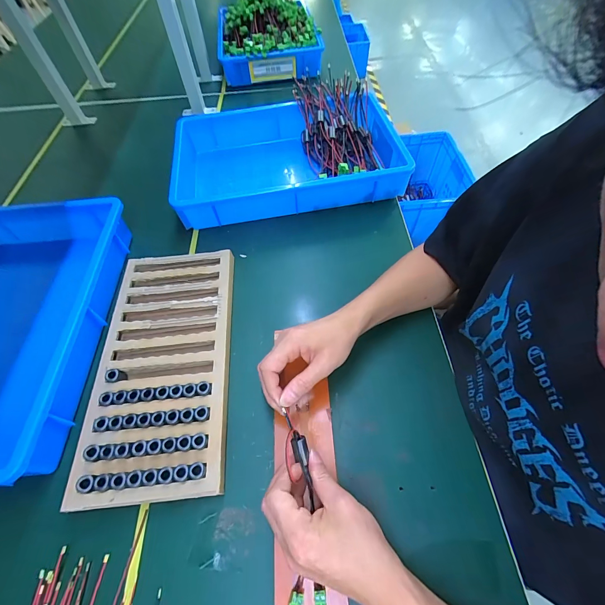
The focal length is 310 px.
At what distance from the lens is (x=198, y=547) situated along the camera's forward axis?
0.338 metres

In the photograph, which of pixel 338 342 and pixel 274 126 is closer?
pixel 338 342

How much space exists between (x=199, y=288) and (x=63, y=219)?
283 millimetres

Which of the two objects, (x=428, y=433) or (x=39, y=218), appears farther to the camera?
(x=39, y=218)

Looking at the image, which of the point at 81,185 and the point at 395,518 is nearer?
the point at 395,518

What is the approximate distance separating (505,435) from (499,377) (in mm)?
56

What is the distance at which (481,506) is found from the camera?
0.346 meters

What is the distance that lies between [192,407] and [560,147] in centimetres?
45.8

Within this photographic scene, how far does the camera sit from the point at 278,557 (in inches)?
12.98

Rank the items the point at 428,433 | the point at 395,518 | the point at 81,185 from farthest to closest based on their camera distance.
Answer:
the point at 81,185, the point at 428,433, the point at 395,518

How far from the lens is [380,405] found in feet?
1.333

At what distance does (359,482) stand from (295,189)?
440mm

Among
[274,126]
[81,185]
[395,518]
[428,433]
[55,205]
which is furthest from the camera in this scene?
[81,185]

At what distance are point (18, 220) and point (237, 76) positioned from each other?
1.985ft

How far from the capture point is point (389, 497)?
349 mm

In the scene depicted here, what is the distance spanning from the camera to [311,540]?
0.868ft

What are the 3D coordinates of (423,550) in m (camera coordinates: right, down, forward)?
(0.123, 0.252, 0.318)

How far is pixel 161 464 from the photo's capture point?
0.364 m

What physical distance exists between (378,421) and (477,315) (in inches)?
6.87

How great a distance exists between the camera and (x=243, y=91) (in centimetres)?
84.0

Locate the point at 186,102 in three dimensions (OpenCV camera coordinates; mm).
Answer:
(-285, -493, 772)

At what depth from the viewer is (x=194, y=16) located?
0.638m

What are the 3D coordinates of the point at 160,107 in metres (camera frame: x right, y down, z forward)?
(-0.370, -0.508, 0.814)
